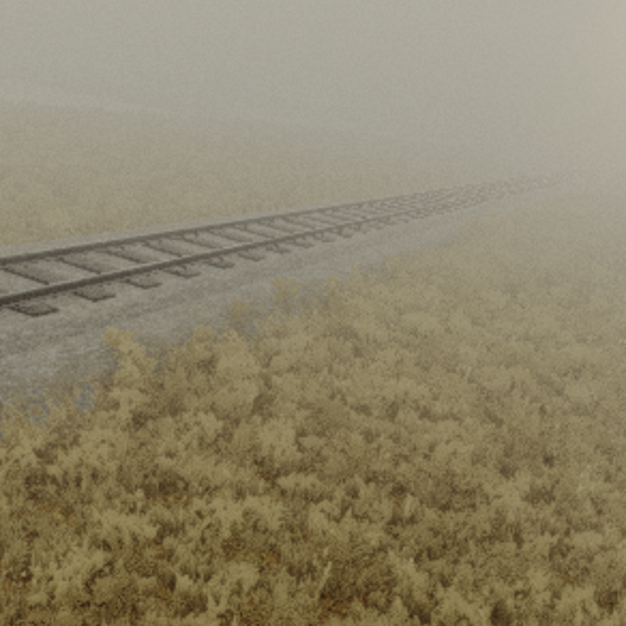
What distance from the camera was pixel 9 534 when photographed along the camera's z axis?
257 inches

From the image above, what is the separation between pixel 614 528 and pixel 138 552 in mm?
4913

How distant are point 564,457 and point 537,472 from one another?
1.96ft

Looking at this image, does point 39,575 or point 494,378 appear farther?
point 494,378

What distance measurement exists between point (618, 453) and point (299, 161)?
28.1 m

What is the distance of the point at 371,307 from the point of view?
13.7m

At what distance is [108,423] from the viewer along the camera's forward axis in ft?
27.6

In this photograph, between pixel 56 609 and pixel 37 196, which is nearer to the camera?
pixel 56 609

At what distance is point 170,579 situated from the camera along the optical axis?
6448 mm

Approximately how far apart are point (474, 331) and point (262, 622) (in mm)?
8598

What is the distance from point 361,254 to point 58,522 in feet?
38.0

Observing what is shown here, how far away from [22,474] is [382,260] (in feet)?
37.5

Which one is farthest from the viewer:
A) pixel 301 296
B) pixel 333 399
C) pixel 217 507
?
pixel 301 296

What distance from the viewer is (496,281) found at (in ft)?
56.3

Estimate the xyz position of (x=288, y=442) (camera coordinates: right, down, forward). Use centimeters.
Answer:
(-24, 154, 847)

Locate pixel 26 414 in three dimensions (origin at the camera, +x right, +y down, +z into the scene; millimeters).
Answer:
(-3169, 1126, 8339)

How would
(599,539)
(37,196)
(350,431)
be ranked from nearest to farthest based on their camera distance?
(599,539)
(350,431)
(37,196)

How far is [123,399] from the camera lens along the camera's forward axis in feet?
29.1

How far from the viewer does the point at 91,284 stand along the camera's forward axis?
1164cm

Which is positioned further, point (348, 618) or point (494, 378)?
point (494, 378)

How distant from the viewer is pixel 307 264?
1572 cm

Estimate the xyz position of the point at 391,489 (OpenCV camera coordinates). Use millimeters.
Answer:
(916, 1964, 7737)

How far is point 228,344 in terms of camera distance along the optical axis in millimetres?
10870
